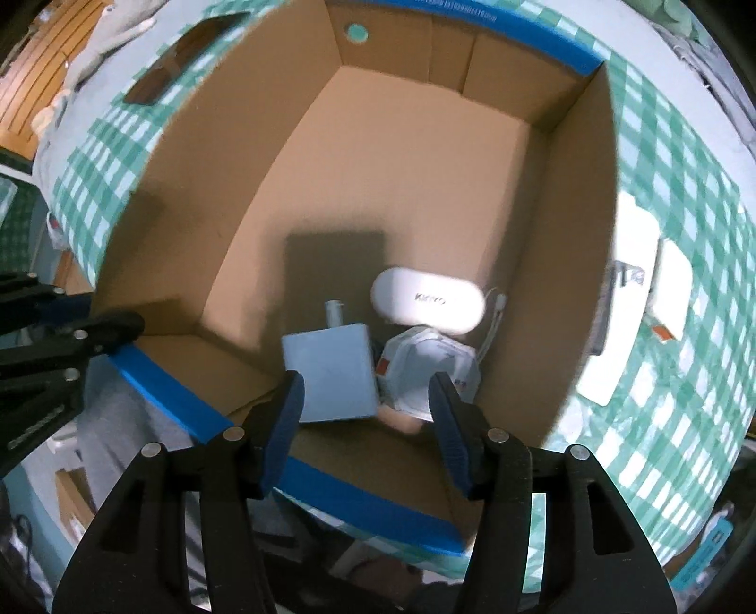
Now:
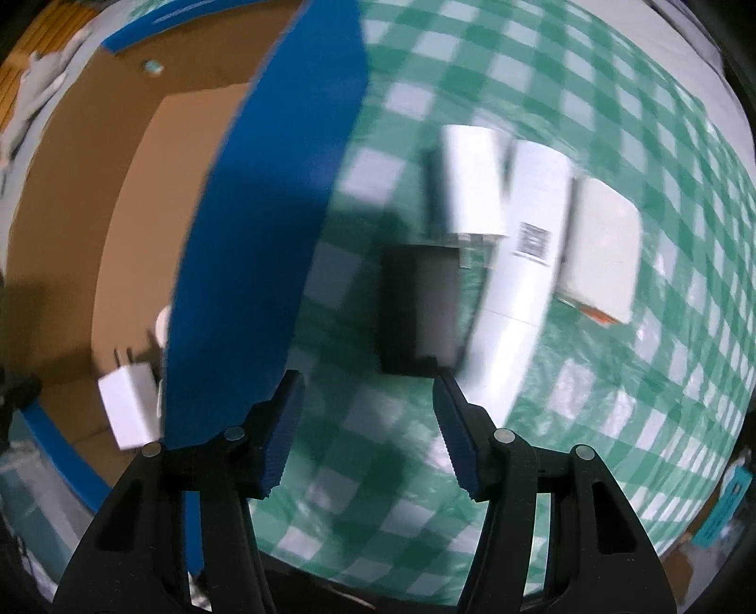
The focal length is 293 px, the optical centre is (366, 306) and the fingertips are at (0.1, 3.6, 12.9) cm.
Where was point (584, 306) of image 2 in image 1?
[657, 325]
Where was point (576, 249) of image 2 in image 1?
[657, 285]
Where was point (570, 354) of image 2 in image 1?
[645, 358]
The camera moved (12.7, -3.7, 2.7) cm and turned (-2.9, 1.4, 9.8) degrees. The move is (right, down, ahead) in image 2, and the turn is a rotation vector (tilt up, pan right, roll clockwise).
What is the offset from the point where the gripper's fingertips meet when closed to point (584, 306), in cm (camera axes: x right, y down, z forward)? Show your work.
Same point in image 1: (657, 325)
Lens distortion: too large to triangulate
Depth by eye ≈ 14.4 cm
Right of the camera ≈ 13.5 cm
Down from the camera ≈ 0.0 cm
From the fingertips = (right, down, depth) - fingertips = (13.5, 0.0, 14.4) - (0.1, 3.6, 12.9) = (13.4, -3.6, 1.5) cm
Between the fingers? no
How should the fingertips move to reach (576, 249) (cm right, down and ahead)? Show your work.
Same point in image 1: (657, 285)
Lens distortion: too large to triangulate
Depth by eye ≈ 13.8 cm
Right of the camera ≈ 12.4 cm
Down from the camera ≈ -3.4 cm
From the fingertips = (right, down, depth) - fingertips = (12.4, -3.4, 13.8) - (0.1, 3.6, 12.9) = (12.3, -7.0, 0.9) cm
Between the fingers? no
